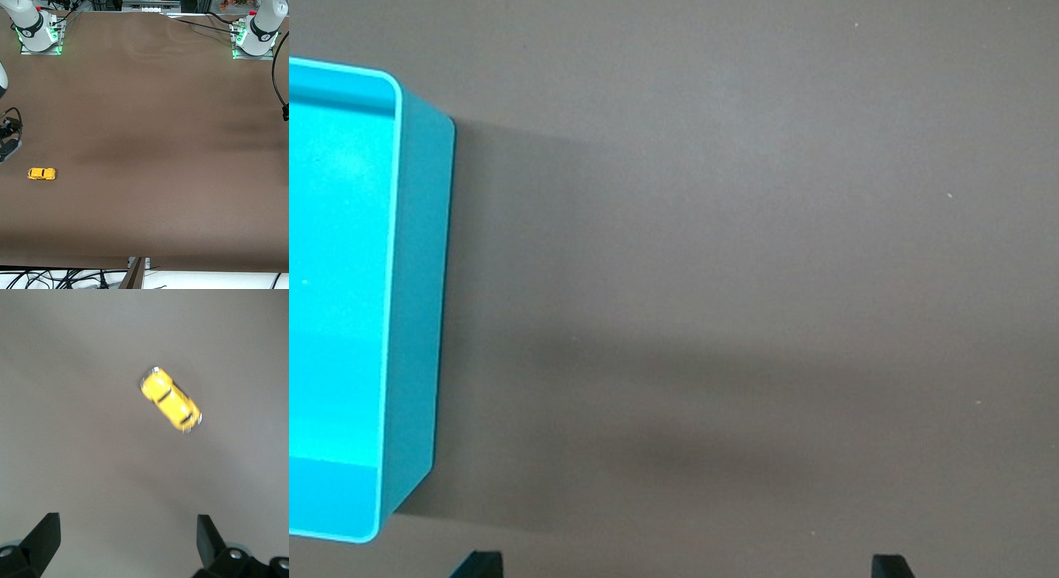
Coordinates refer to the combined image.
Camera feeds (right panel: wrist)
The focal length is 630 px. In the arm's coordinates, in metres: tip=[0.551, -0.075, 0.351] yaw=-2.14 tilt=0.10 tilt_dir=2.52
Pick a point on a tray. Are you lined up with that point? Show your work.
Tray: pixel (410, 289)
Spot straight below the gripper: (719, 321)
Offset right in the picture ~ -0.221 m
Offset up in the picture ~ 0.040 m
Picture right, in the arm's axes = (cos(yaw), sin(yaw)) = (cos(-2.14), sin(-2.14)) = (-0.539, -0.842)
Picture up, in the arm's axes = (-sin(yaw), cos(yaw)) = (0.842, -0.539)
Move = offset right * picture right + offset up * picture up = -0.221 * (-0.539, -0.842) + 0.040 * (0.842, -0.539) = (0.153, 0.165) m
New position = tip + move = (0.551, -0.075) + (0.153, 0.165) = (0.704, 0.090) m
Distance to move = sqrt(0.153**2 + 0.165**2) = 0.225 m
Lined up (within 0.02 m)? 0.225 >= 0.02, so no
